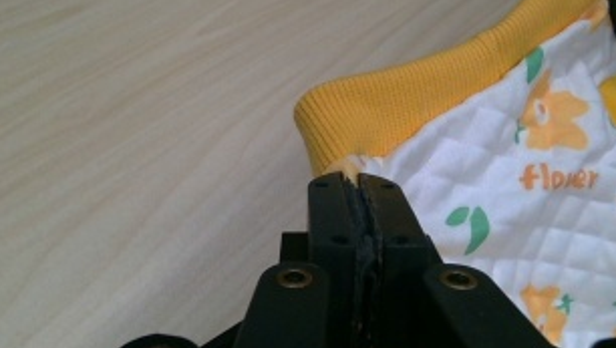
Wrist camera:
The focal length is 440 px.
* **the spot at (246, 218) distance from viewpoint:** 0.189 meters
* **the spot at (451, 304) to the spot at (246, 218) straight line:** 0.133 meters
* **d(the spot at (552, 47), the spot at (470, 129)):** 0.043 meters
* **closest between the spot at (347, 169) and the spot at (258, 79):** The spot at (347, 169)
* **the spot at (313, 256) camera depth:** 0.079 meters
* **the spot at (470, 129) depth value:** 0.115 meters
